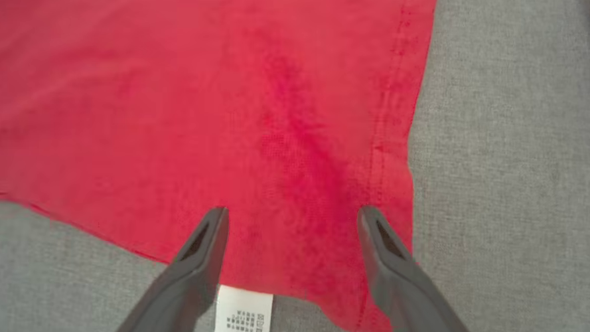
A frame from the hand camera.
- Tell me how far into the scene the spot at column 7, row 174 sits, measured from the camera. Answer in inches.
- The spot at column 7, row 174 is at a depth of 7.2 inches.
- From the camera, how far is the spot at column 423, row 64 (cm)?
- From the viewpoint of this photo, the spot at column 423, row 64 is 16.8 centimetres away.
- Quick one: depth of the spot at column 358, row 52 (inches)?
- The spot at column 358, row 52 has a depth from the camera of 6.9 inches.
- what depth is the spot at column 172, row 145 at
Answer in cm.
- The spot at column 172, row 145 lies at roughly 17.4 centimetres from the camera.
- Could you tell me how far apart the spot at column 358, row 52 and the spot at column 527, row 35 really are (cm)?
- The spot at column 358, row 52 and the spot at column 527, row 35 are 9.2 centimetres apart.
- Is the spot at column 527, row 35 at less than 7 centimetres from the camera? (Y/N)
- N
